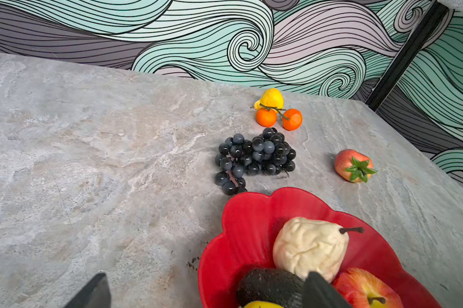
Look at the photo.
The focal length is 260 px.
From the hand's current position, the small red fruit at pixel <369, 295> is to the right.
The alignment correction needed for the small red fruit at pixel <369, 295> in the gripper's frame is 149 mm to the right and 144 mm down.
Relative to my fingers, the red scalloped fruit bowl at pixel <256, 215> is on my right.
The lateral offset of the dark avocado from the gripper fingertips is 60 mm to the right.
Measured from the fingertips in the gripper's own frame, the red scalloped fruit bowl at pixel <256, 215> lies 60 mm to the right, 139 mm down and 177 mm forward.
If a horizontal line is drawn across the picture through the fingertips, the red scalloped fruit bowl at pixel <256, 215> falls above it.
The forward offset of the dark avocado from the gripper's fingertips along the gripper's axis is 93 mm.
